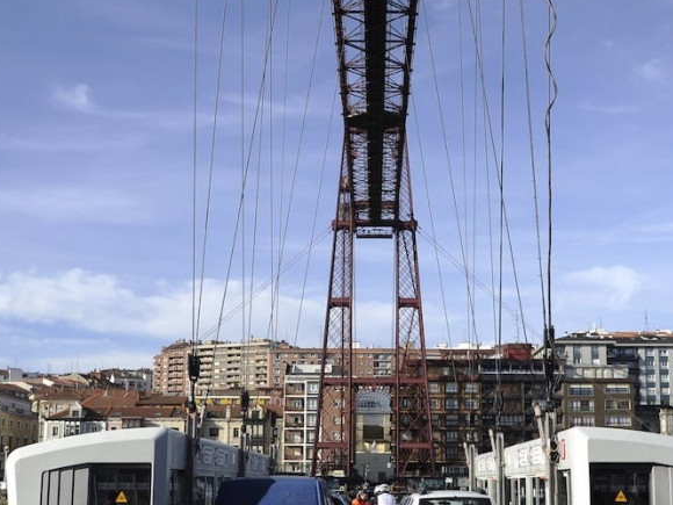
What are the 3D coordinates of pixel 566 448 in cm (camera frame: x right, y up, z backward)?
(255, -217, -1076)

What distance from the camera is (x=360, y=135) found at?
149ft

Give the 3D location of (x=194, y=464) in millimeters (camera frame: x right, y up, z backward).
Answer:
(-1777, -2662, -12287)

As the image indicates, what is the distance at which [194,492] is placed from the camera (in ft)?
40.3

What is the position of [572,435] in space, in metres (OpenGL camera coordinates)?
(2.56, -1.98, -10.53)

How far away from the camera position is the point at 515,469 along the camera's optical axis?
17291 mm

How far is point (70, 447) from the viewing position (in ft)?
34.5

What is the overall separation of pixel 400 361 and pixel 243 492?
5979 cm

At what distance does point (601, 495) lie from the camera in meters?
10.3

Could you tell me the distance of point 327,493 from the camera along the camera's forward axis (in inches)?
589

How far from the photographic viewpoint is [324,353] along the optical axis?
203 ft

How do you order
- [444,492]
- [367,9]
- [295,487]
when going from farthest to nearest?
[367,9] → [444,492] → [295,487]

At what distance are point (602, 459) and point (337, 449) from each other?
66.3 m

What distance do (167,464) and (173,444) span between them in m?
0.44

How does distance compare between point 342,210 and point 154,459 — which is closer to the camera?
point 154,459

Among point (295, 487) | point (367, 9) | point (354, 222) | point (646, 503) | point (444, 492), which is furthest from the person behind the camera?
point (354, 222)

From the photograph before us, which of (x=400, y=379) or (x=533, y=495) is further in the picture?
(x=400, y=379)

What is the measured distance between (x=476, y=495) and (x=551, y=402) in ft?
15.3

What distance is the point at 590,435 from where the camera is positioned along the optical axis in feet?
33.7

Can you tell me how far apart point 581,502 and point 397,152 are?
125ft

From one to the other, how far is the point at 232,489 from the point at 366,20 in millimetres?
24402

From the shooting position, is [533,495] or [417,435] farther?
[417,435]

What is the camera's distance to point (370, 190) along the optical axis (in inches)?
2109
